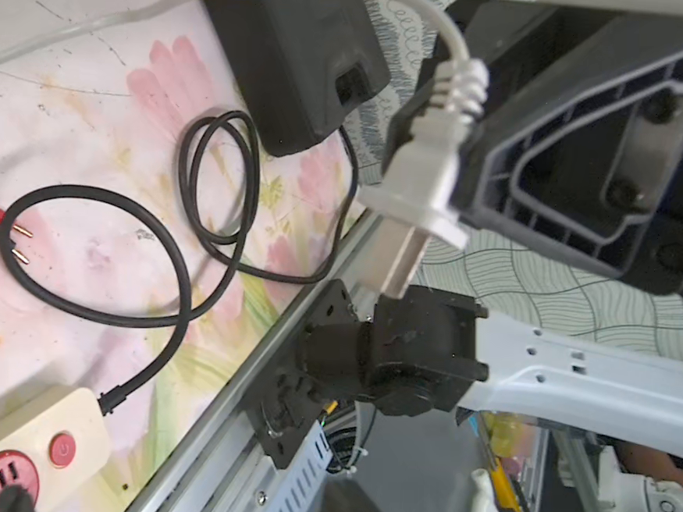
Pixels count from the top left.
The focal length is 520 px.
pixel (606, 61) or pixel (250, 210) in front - Pixel (606, 61).
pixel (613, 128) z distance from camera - 163 mm.
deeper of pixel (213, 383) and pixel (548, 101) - Pixel (213, 383).
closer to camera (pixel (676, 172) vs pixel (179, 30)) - Pixel (676, 172).
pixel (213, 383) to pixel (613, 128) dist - 331 mm.
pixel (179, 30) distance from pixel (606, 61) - 389 mm.
